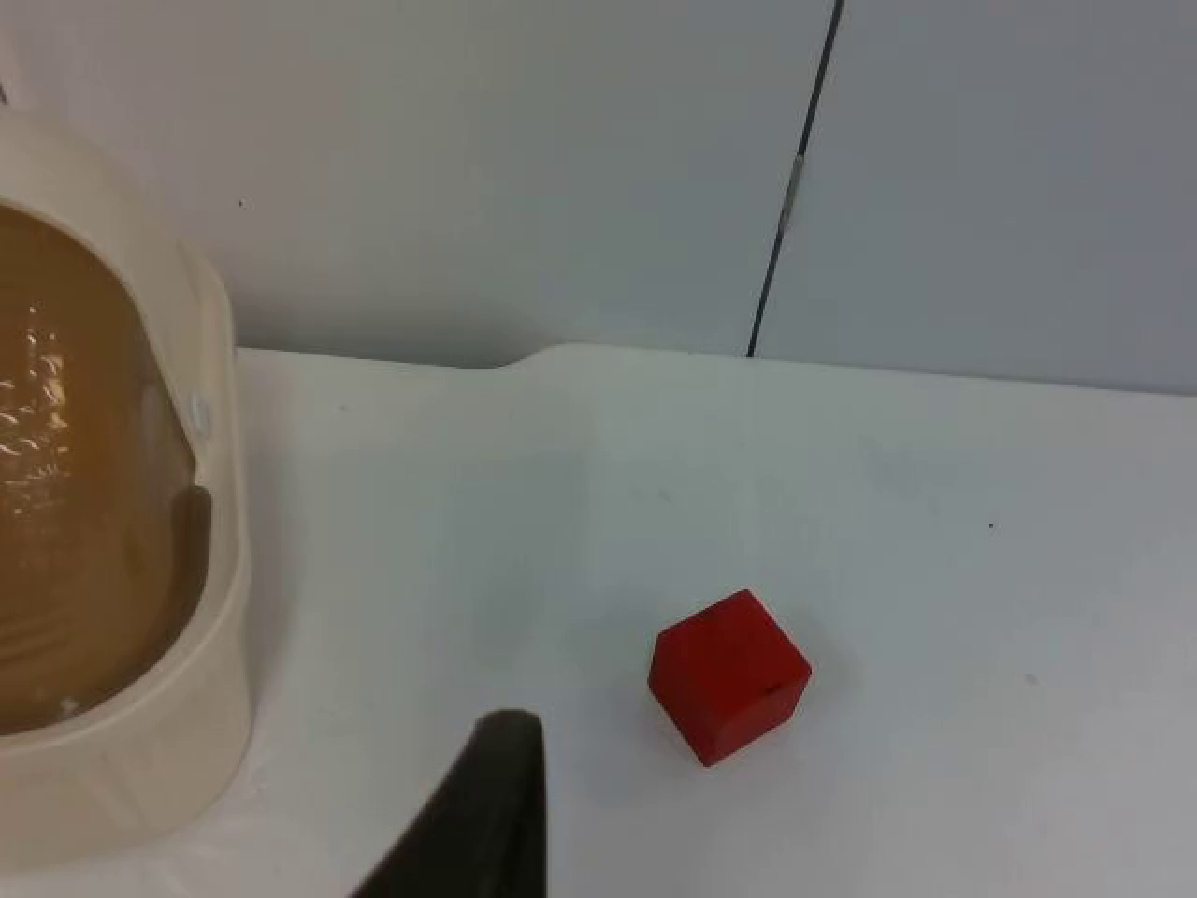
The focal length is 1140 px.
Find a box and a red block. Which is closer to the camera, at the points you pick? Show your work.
Box: pixel (180, 709), depth ≈ 41.4 cm
Red block: pixel (728, 672), depth ≈ 49.9 cm
Compare the depths: 41.4 < 49.9
Closer: box
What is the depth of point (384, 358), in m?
0.720
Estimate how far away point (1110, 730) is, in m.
0.552
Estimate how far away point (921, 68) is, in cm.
53.6
